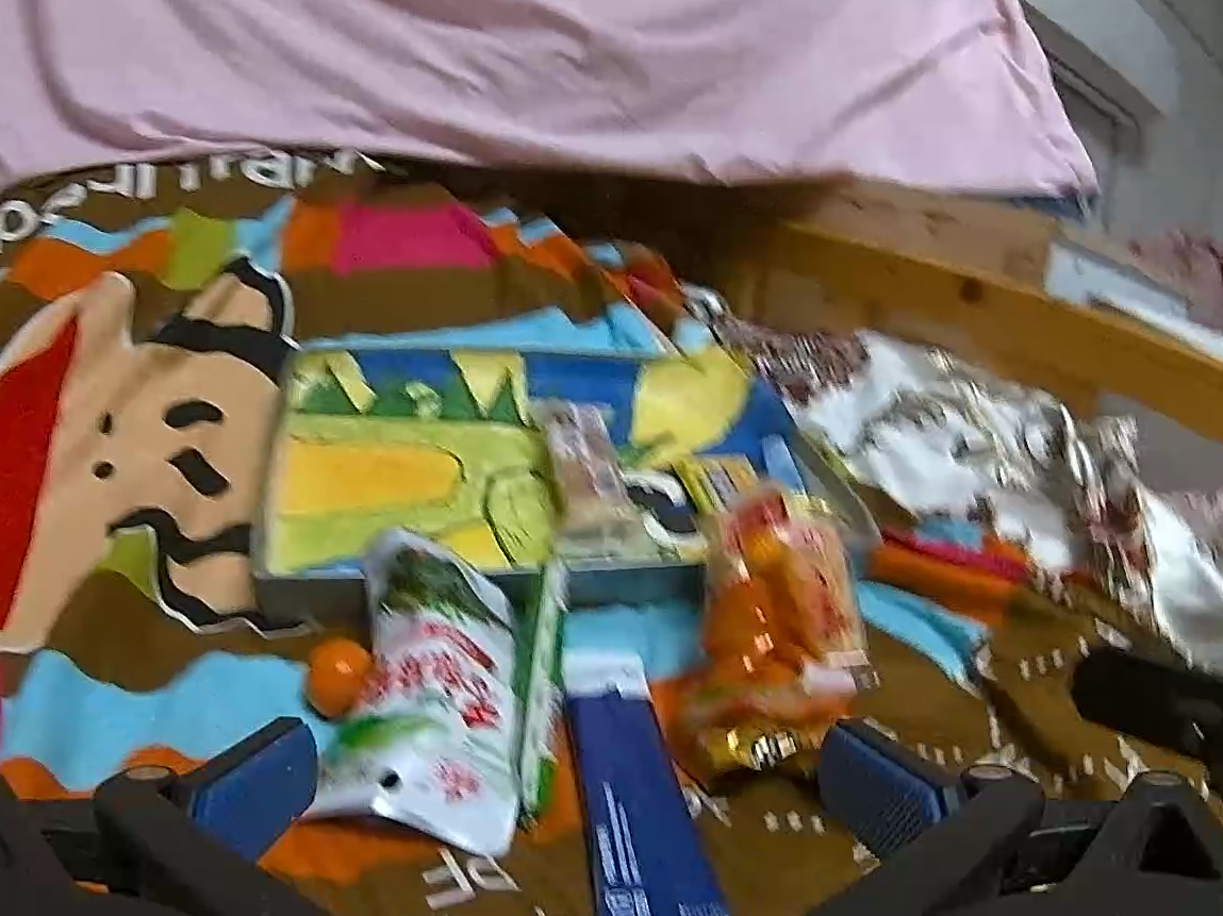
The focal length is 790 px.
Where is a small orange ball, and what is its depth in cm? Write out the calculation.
Location: (337, 673)
Edges: (324, 719), (348, 637)
Apparent size = sqrt((348 - 324)^2 + (719 - 637)^2) = 85 px
True size: about 3.6 cm
Depth = focal length * true size / apparent size = 790 * 3.6 / 85 = 33.5 cm
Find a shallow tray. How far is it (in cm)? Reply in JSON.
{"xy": [394, 476], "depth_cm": 49.3}
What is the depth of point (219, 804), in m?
0.100
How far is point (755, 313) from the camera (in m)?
0.891
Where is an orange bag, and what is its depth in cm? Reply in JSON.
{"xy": [787, 604], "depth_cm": 33.0}
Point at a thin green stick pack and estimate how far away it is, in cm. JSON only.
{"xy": [542, 680], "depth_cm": 32.1}
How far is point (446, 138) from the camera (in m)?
0.686
